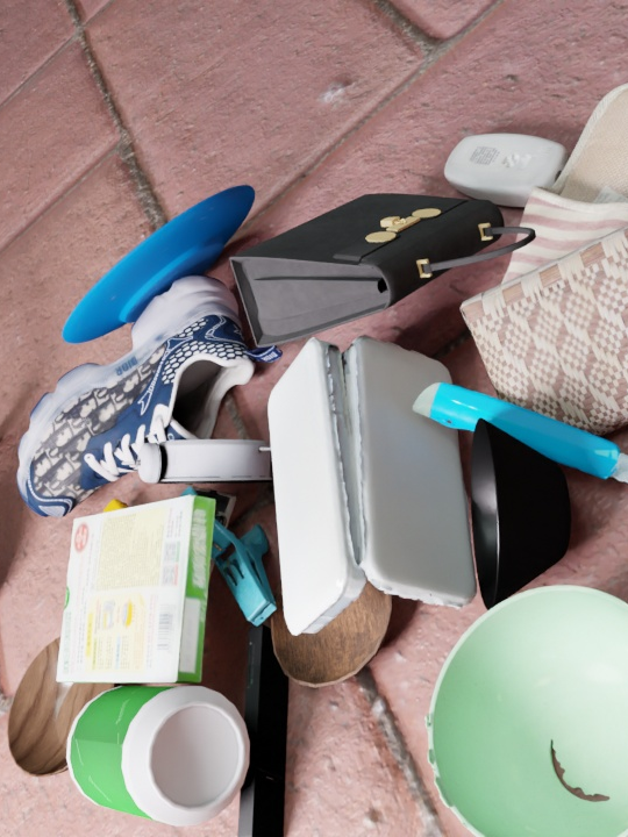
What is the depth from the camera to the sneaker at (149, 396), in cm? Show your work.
Edge pixels: (22, 499), (238, 317)
Real size parallel to the image plane ≈ 25.3 cm
Size in the image = √((238 − 22)² + (499 − 317)²) = 282 px
Focal length ≈ 1070 px
Depth = focal length × real size / size in the image = 1070 × 25.3 / 282 = 96.0 cm
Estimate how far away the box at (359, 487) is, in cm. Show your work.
Edge pixels: (314, 338), (314, 634)
Real size parallel to the image plane ≈ 21.2 cm
Size in the image = 634 − 338 = 296 px
Depth = focal length × real size / size in the image = 1070 × 21.2 / 296 = 76.6 cm
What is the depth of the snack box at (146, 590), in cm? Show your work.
Edge pixels: (135, 505), (136, 684)
Real size parallel to the image plane ≈ 13.5 cm
Size in the image = √((136 − 135)² + (684 − 505)²) = 179 px
Depth = focal length × real size / size in the image = 1070 × 13.5 / 179 = 80.7 cm
